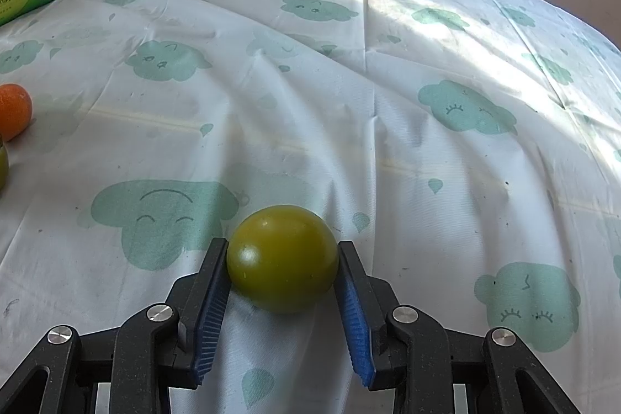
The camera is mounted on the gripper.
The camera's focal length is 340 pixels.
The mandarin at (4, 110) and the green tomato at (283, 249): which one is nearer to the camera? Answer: green tomato
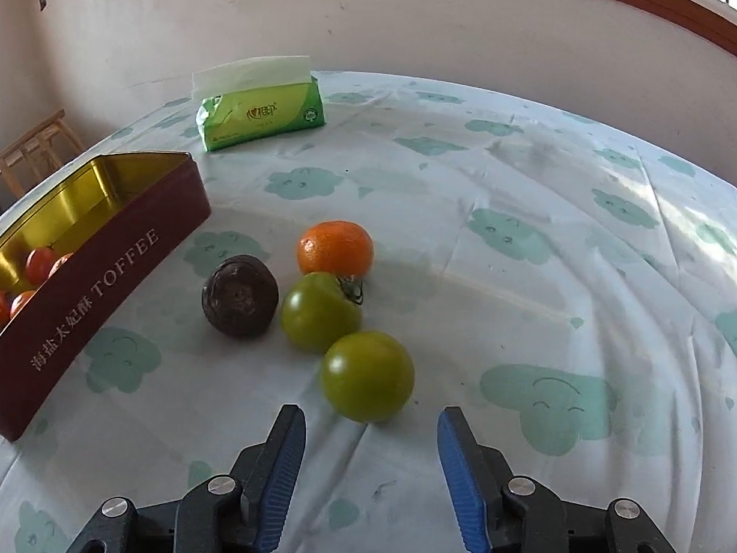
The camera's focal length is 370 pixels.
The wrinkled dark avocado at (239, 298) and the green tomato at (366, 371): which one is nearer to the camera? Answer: green tomato
